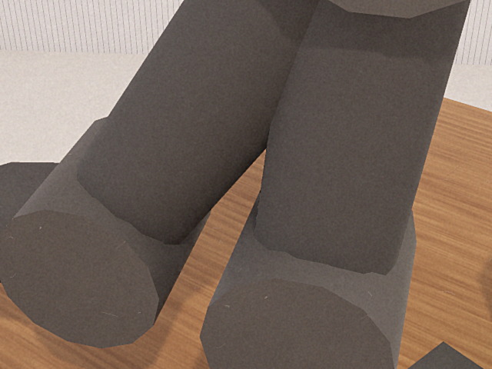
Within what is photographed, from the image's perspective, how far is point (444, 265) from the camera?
72.2 cm

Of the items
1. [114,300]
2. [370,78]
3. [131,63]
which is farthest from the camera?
[131,63]

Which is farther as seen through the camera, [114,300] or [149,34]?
[149,34]

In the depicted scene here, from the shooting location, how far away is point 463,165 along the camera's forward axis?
2.801 ft

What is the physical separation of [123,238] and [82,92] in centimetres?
232.5

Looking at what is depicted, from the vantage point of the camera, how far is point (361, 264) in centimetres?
40.1

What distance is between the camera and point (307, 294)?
0.391 m

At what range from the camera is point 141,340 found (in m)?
0.648

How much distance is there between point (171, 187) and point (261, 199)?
4.8 centimetres

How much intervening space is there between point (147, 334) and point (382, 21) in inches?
15.84

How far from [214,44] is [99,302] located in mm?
183

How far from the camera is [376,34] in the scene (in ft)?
1.070

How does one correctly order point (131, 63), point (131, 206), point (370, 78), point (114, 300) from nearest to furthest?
1. point (370, 78)
2. point (131, 206)
3. point (114, 300)
4. point (131, 63)

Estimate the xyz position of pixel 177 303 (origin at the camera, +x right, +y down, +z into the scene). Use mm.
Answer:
(-58, 100, 683)

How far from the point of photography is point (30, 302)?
48.5 cm

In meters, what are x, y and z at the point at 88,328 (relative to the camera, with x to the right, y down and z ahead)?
(-0.094, 0.086, 0.485)

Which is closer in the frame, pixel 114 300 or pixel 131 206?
pixel 131 206

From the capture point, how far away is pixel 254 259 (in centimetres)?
41.3

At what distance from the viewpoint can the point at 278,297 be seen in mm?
396

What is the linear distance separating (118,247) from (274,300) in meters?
0.095

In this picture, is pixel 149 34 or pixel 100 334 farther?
pixel 149 34

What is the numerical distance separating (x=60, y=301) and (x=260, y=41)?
0.216 metres

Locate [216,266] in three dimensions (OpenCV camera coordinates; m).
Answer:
(-0.026, 0.073, 0.722)
